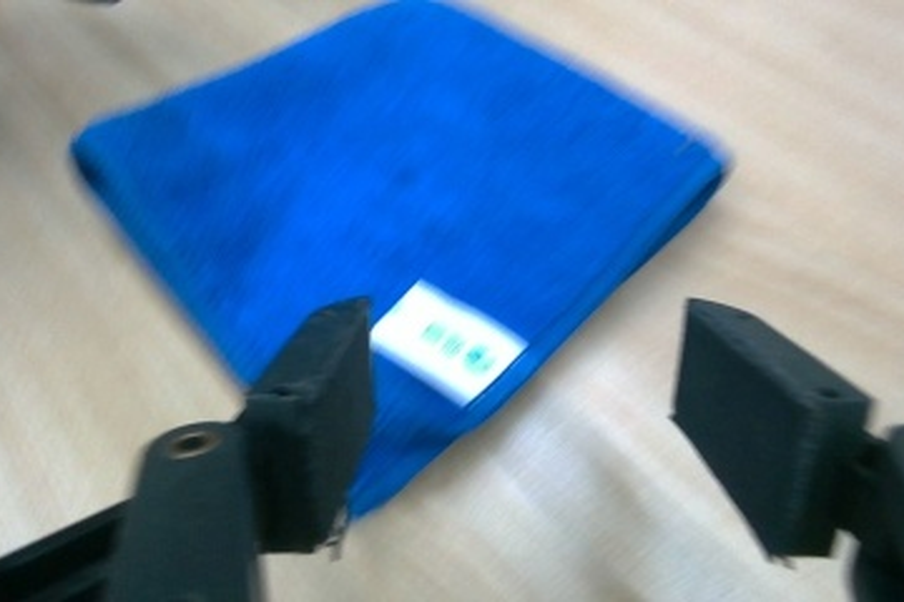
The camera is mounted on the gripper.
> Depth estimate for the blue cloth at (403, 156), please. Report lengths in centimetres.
17.6 centimetres.
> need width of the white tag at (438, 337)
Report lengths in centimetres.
2.3 centimetres.
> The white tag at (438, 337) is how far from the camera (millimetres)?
141 millimetres.
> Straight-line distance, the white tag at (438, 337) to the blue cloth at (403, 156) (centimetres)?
6.7 centimetres.
